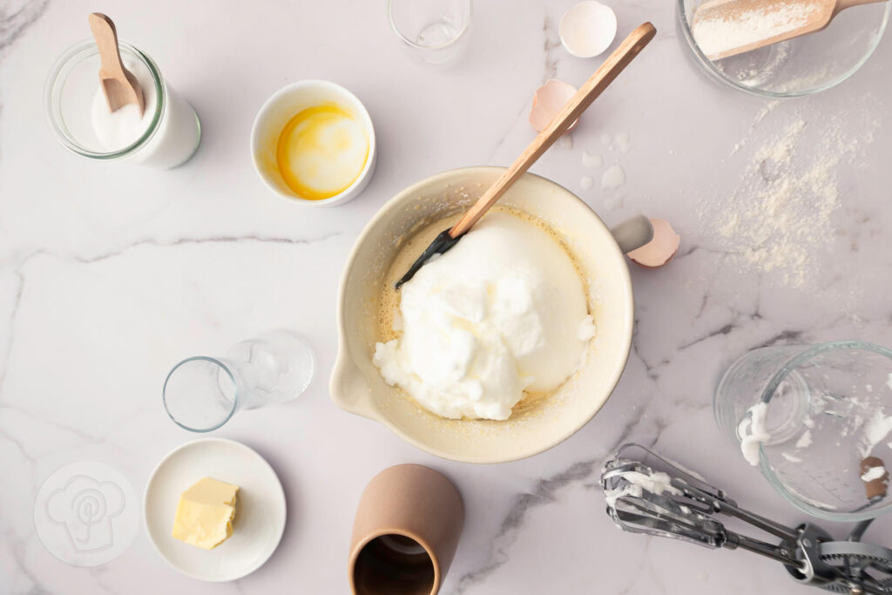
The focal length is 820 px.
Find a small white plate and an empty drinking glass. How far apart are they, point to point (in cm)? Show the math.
Small white plate: at (248, 508), depth ≈ 65.6 cm
Empty drinking glass: at (237, 380), depth ≈ 63.7 cm
Offset across the image ≈ 10.4 cm
Depth offset = 65.6 - 63.7 = 1.9 cm
Straight-line distance = √(offset across the image² + depth offset²) = √(10.4² + 1.9²) = 10.6 cm
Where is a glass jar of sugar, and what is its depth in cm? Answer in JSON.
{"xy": [124, 124], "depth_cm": 62.2}
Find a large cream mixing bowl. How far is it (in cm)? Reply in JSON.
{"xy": [529, 413], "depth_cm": 57.2}
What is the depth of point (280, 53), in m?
0.656
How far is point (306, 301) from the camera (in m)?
0.654
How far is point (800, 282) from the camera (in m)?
0.631
